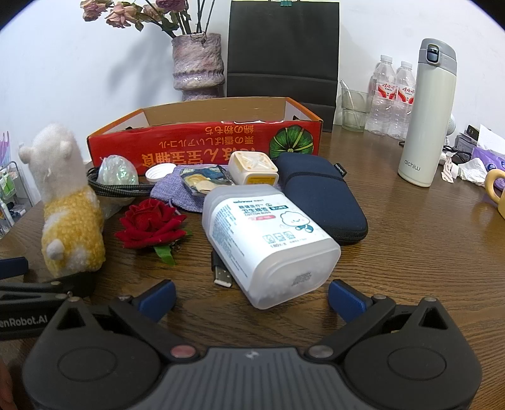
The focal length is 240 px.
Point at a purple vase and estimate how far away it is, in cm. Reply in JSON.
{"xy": [199, 66], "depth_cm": 44.3}
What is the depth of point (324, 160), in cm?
25.7
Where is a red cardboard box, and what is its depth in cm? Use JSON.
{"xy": [205, 142], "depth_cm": 27.5}
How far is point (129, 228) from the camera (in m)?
0.165
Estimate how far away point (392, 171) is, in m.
0.333
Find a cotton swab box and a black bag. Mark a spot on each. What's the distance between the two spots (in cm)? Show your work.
Cotton swab box: pixel (268, 243), depth ≈ 12.2 cm
Black bag: pixel (284, 50), depth ≈ 40.8 cm
Difference across the image ≈ 40.3 cm
Depth difference = 40.8 − 12.2 = 28.6 cm
Distance = √(difference across the image² + depth difference²) = √(40.3² + 28.6²) = 49.4 cm
